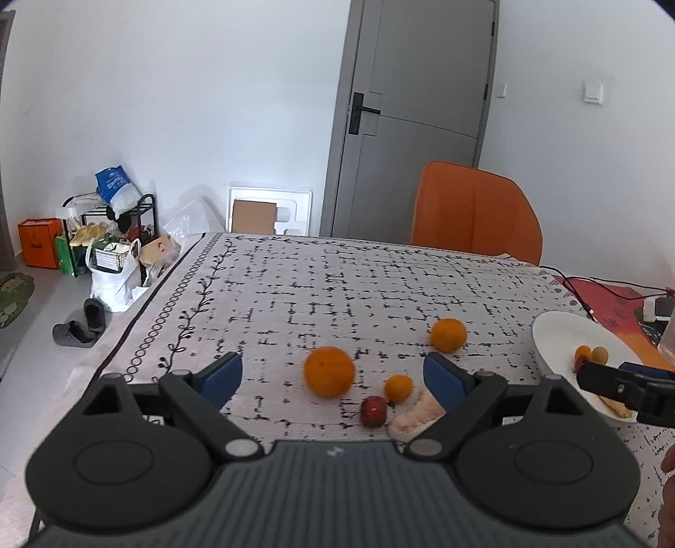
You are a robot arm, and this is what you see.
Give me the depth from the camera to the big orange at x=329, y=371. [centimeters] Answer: 23.5 centimeters from the camera.
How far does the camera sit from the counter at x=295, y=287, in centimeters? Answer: It's 38.9 centimeters away.
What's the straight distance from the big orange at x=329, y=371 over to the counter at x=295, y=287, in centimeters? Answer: Roughly 17.2 centimeters in a straight line.
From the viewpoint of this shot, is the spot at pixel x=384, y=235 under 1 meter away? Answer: No
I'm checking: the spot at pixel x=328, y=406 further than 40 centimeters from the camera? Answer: No
